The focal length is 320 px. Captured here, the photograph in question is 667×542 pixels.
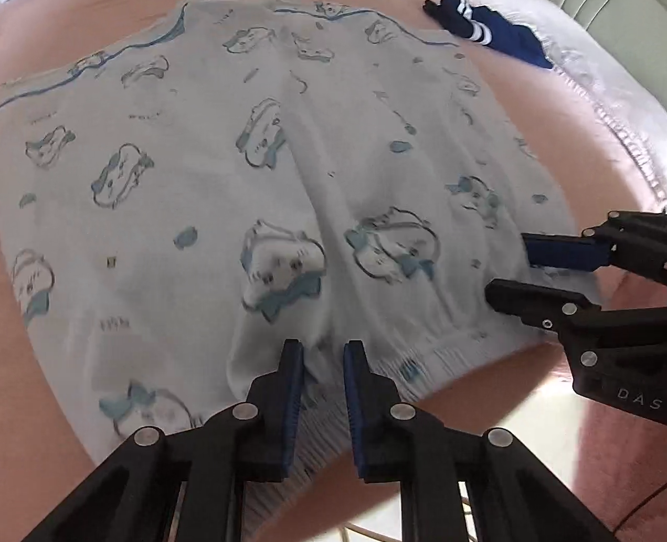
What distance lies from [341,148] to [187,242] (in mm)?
94

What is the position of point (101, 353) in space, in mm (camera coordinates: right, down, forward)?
(-89, 32, 100)

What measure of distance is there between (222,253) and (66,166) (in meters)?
0.109

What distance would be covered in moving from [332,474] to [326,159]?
145 mm

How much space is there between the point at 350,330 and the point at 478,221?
0.101m

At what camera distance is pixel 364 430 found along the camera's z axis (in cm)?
7.3

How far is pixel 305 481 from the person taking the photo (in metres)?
0.103

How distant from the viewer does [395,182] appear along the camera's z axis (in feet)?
0.542

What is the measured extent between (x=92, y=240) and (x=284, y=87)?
0.455ft

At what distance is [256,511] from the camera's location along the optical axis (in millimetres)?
90

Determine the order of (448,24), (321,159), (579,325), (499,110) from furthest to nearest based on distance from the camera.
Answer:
(448,24) > (499,110) > (321,159) > (579,325)

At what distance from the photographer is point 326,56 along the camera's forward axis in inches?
7.96

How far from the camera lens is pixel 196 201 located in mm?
133

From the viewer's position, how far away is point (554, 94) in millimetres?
322

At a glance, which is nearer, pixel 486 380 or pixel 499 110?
pixel 486 380

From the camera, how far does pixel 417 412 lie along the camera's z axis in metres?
0.076

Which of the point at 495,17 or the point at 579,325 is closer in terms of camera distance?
the point at 579,325

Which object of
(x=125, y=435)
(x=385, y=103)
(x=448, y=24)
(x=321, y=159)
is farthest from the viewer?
(x=448, y=24)

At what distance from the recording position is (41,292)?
0.100 metres

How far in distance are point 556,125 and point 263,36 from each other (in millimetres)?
313

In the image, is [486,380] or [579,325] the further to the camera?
[486,380]

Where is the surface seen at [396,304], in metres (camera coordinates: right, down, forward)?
(0.027, 0.014, 0.137)

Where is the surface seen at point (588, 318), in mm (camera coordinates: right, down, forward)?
(116, 22, 114)
